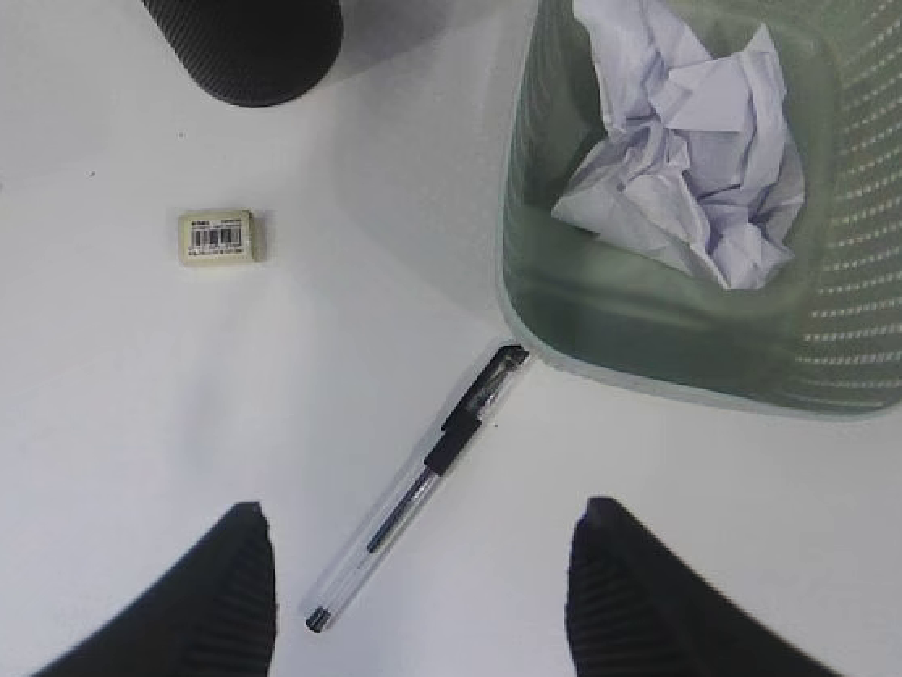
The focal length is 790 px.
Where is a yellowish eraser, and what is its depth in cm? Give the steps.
Pixel: (217, 238)
Endpoints: (180, 240), (253, 234)
Size in the image = sqrt((253 - 180)^2 + (240 - 234)^2) = 73 px
Physical size ≈ 3.3 cm
Depth = focal length * physical size / size in the image = 790 * 3.3 / 73 = 35.7 cm
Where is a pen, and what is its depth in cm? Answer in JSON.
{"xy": [390, 521], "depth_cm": 34.7}
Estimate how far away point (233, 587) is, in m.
0.10
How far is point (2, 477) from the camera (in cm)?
35.9
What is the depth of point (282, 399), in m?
0.36
